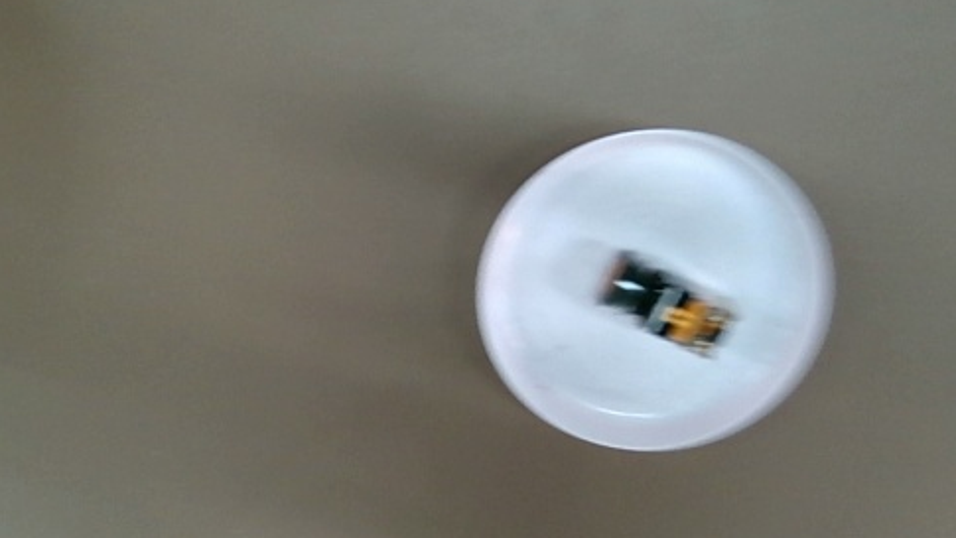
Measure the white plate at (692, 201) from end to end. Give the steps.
Physical size: about 19.1 cm
Opposite edges: (478, 289), (832, 289)
Size in the image = 832 - 478 = 354 px
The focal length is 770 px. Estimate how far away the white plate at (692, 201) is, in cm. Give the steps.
Distance from the camera = focal length * physical size / size in the image = 770 * 19.1 / 354 = 41.5 cm
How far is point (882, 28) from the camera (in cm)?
37.3
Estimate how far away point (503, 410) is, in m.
0.47
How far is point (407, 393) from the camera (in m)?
0.48
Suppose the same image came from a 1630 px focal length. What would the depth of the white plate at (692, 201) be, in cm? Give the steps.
Distance from the camera = focal length * physical size / size in the image = 1630 * 19.1 / 354 = 87.9 cm
